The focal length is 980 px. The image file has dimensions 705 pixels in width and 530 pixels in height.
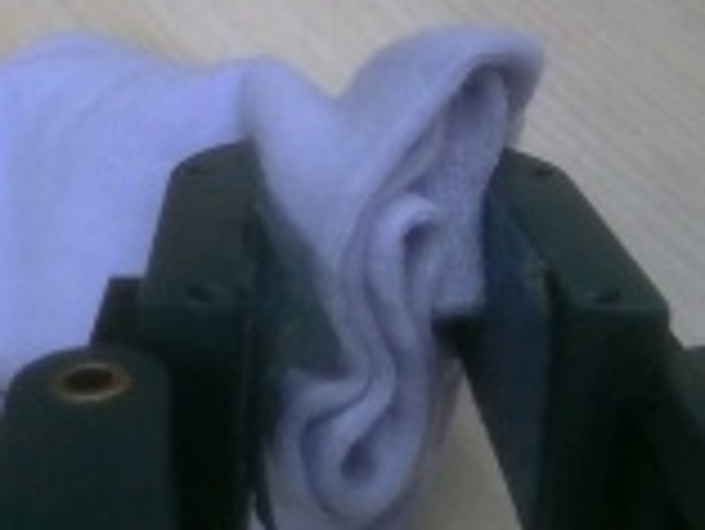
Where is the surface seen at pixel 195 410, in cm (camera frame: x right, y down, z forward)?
(-1.2, 1.1, 7.5)

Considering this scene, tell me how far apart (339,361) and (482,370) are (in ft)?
0.047

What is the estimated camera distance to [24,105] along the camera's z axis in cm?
11.9

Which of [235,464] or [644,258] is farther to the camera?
[644,258]

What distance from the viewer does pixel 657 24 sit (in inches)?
6.04

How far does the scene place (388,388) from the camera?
0.090 meters

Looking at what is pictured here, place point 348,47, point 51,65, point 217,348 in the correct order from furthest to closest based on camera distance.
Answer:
point 348,47
point 51,65
point 217,348

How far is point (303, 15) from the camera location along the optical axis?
160 millimetres

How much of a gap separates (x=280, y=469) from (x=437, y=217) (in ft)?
0.087

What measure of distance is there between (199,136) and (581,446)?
49 mm

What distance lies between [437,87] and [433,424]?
32 millimetres

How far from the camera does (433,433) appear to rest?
0.096 metres

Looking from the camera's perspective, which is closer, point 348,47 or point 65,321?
point 65,321

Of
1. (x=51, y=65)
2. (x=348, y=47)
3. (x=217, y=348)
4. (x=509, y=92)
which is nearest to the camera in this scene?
(x=217, y=348)

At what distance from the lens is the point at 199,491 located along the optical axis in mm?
77

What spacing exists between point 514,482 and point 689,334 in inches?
2.41

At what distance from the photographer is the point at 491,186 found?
0.308 feet

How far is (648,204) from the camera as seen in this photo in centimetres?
14.4

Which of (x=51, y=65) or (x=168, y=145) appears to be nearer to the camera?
(x=168, y=145)

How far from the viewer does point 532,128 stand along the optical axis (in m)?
0.149

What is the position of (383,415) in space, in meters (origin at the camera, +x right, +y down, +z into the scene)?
(0.003, 0.014, 0.092)

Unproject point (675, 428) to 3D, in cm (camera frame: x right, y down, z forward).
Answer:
(2.2, 1.1, 7.0)

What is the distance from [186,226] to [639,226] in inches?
3.19
